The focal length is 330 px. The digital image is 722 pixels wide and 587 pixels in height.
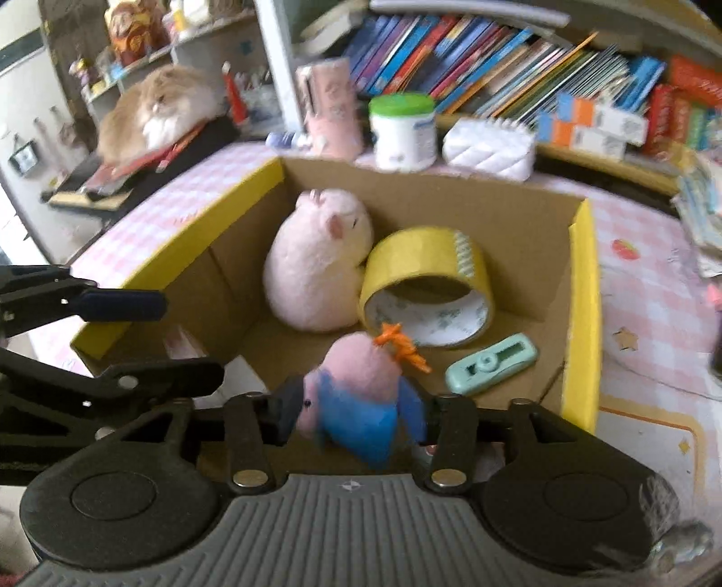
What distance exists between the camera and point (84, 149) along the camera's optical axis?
1.702 m

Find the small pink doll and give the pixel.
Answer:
(361, 398)

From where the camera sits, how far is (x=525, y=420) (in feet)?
0.241

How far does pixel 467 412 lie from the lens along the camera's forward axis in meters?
0.081

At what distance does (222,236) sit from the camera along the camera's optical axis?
0.232 m

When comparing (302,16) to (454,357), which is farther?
(302,16)

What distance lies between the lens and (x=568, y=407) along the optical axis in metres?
0.103

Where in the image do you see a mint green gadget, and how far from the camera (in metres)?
(492,364), 0.212 metres

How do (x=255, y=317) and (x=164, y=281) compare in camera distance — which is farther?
(x=255, y=317)

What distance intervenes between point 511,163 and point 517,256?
0.768 ft

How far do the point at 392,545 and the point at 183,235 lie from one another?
0.704ft

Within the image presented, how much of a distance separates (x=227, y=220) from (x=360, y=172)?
0.104 meters

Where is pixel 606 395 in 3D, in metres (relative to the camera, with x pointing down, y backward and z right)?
(0.071, -0.189, 0.192)

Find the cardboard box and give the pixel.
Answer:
(451,203)

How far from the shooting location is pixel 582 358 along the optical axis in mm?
107

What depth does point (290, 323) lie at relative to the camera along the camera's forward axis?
253mm

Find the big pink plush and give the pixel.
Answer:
(316, 258)

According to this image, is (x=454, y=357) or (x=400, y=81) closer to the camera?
(x=454, y=357)

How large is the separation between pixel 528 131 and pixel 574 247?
34.2cm

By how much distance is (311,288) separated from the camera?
0.764 feet

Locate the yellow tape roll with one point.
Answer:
(429, 285)

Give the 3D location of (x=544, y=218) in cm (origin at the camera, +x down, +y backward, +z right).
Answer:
(-5.0, -17.8, 12.2)
